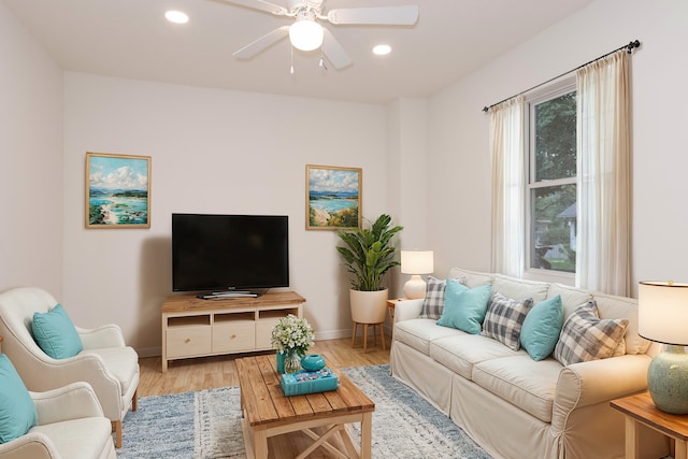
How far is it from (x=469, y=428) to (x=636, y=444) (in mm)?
997

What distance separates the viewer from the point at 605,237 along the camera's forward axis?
2.77 m

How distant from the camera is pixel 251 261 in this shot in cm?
443

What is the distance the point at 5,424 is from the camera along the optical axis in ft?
5.43

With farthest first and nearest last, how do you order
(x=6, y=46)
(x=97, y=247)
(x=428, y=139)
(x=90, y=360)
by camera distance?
(x=428, y=139) → (x=97, y=247) → (x=6, y=46) → (x=90, y=360)

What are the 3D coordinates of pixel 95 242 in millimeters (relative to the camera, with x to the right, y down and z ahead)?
(-2519, 131, 4207)

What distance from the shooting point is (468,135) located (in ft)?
14.0

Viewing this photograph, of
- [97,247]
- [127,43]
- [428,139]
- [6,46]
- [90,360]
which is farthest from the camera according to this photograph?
[428,139]

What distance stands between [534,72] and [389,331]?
3.27 metres

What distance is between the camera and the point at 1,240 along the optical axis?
9.24 feet

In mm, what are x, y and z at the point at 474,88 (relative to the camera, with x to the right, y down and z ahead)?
(1304, -1405, 4148)

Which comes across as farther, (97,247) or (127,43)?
(97,247)

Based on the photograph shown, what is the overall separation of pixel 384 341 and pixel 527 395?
8.42ft

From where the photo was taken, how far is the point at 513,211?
3.63 meters

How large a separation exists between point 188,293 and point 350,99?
293 cm

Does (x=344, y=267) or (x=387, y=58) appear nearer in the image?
(x=387, y=58)

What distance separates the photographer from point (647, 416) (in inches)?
74.2

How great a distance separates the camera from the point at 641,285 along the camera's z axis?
206 cm

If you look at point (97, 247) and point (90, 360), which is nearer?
point (90, 360)

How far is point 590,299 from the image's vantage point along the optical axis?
2.67 m

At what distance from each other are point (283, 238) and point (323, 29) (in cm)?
265

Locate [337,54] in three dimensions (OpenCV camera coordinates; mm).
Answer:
(-47, -1170, 2775)

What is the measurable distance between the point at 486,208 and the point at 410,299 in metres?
1.17
